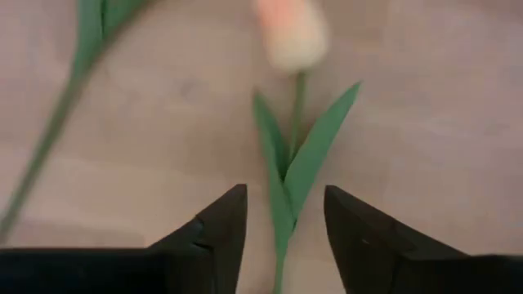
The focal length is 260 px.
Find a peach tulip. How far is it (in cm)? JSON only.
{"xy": [292, 34], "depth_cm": 15.5}
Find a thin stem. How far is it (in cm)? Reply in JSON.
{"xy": [298, 96], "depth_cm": 16.0}
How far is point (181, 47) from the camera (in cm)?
15.5
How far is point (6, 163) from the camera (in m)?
0.167
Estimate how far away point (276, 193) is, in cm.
16.6
